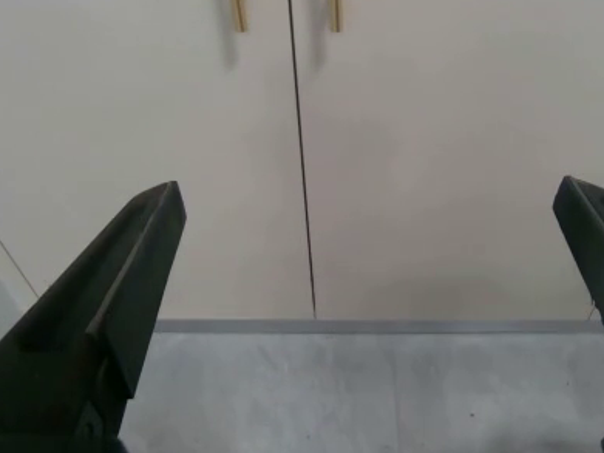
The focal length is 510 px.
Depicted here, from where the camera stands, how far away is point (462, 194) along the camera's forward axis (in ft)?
1.807

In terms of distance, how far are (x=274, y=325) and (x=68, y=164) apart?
16.02 inches

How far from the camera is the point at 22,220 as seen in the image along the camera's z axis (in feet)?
2.043

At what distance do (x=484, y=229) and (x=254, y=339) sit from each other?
0.423 m

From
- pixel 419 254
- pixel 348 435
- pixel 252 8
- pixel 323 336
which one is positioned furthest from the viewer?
pixel 323 336

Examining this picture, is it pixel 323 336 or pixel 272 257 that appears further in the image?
pixel 323 336

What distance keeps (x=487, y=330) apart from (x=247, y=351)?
38.7cm

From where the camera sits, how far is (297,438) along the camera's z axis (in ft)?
2.342

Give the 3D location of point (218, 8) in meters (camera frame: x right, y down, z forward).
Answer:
(-0.070, -0.184, 0.425)

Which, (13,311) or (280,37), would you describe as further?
(13,311)

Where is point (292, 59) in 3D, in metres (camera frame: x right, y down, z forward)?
(-0.008, -0.151, 0.454)

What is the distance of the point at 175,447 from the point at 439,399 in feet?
1.256

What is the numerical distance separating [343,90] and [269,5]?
10.1cm

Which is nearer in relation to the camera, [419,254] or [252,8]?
[252,8]

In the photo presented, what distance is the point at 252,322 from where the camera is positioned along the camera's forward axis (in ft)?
2.710

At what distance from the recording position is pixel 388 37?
0.433 metres

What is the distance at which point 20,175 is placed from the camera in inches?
22.56

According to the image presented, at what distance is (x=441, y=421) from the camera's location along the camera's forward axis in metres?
0.714

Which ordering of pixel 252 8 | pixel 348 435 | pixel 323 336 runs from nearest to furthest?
1. pixel 252 8
2. pixel 348 435
3. pixel 323 336

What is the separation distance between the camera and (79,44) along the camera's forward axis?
0.458 metres

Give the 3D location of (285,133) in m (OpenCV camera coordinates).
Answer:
(-0.017, -0.094, 0.510)

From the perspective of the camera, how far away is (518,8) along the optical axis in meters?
0.407

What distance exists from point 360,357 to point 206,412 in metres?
0.245
